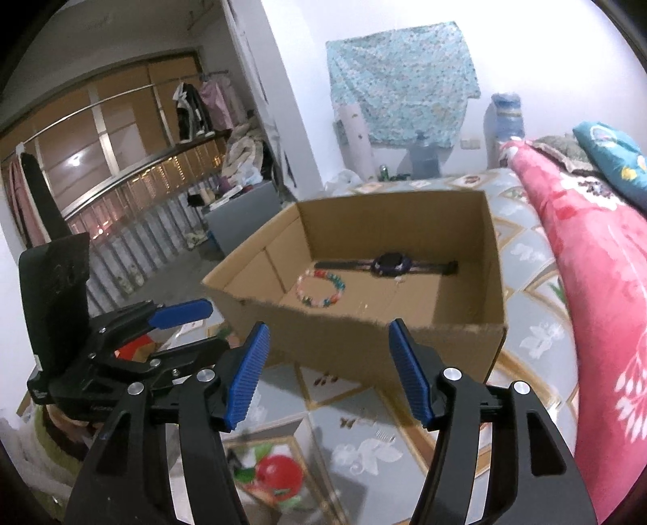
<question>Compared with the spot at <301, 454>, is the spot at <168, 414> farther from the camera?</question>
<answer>No</answer>
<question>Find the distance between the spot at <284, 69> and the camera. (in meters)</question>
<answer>1.46 metres</answer>
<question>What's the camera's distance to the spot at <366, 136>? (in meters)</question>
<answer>1.97 metres</answer>
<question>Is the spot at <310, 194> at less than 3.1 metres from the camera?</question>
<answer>Yes</answer>
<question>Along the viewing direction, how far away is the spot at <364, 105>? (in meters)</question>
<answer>1.91 metres</answer>
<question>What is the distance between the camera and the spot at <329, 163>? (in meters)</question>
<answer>2.06 metres</answer>
